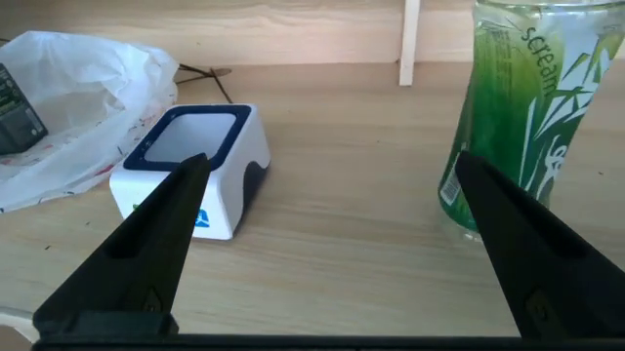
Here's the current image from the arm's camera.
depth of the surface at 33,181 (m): 0.308
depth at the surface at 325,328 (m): 0.194
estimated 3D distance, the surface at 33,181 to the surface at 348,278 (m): 0.312
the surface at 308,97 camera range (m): 0.450
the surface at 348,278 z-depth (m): 0.219
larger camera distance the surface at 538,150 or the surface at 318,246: surface at 318,246
